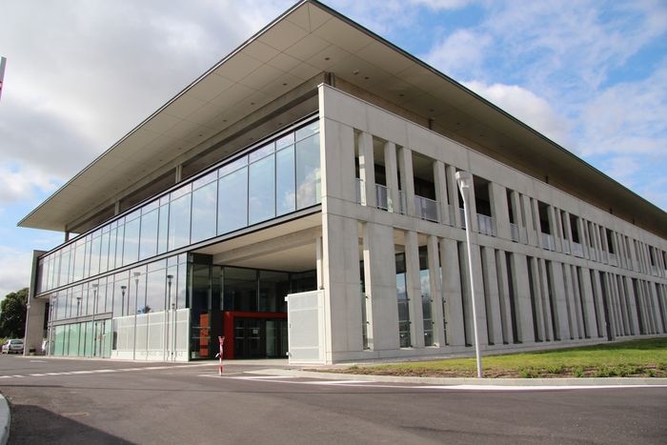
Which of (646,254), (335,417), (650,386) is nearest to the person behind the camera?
(335,417)

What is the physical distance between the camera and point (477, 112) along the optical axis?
3100 cm

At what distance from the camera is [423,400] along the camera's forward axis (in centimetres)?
930

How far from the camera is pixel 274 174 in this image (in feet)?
79.9

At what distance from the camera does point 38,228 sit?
193ft

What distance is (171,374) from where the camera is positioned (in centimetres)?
1861

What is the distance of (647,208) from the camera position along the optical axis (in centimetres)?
5284

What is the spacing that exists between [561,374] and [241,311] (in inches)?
855

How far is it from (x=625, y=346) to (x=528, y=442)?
74.9 feet

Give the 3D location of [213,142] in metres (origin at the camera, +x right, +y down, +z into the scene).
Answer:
(-7.73, -5.17, 33.62)

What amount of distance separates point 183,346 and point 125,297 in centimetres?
1040

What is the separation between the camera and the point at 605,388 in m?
10.5

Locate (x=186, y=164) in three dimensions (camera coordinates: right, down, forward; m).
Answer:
(-10.46, -4.13, 36.97)

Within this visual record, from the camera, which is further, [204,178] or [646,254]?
[646,254]

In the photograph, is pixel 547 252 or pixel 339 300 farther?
pixel 547 252

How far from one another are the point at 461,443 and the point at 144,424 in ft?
15.2

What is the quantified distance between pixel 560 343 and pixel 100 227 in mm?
36103

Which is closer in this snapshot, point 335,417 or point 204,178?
point 335,417

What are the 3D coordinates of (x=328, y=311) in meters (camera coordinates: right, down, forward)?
(-0.20, 3.42, 20.06)

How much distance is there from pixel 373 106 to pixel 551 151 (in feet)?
62.5

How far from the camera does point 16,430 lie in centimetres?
741

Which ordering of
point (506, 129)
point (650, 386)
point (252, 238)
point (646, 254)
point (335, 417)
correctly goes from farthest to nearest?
point (646, 254) > point (506, 129) > point (252, 238) > point (650, 386) > point (335, 417)

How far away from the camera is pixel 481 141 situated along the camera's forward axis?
35.1m
